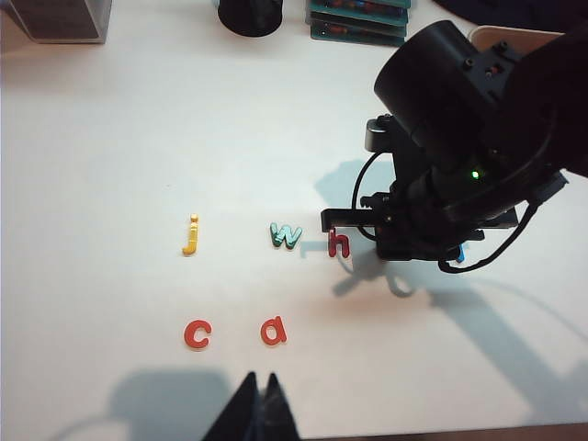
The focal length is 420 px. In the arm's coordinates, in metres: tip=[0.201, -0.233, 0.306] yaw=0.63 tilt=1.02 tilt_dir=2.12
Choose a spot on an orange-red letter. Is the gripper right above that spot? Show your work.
Orange-red letter: at (277, 323)
Spot straight below the gripper: (242, 437)
Error right in the image ≈ 0.022 m
Error up in the image ≈ 0.092 m
Image right, in the arm's axes = (cos(yaw), sin(yaw)) = (cos(0.63), sin(0.63)) = (0.808, 0.589)
Image up, in the arm's axes = (-sin(yaw), cos(yaw)) = (-0.589, 0.808)
Move = error right × image right + error up × image up = 0.022 × (0.808, 0.589) + 0.092 × (-0.589, 0.808) = (-0.036, 0.087) m
New position = tip + move = (0.201, -0.233) + (-0.036, 0.087) = (0.165, -0.146) m
Distance to move = √((-0.036)² + 0.087²) = 0.094 m
Lined up (within 0.02 m)? 0.094 ≥ 0.02, so no
